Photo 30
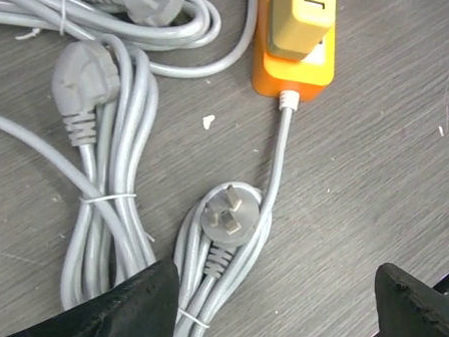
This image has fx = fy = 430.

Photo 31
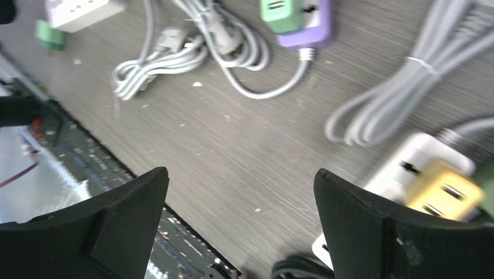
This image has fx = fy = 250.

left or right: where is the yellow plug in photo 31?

right

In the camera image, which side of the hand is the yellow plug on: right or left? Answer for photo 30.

right

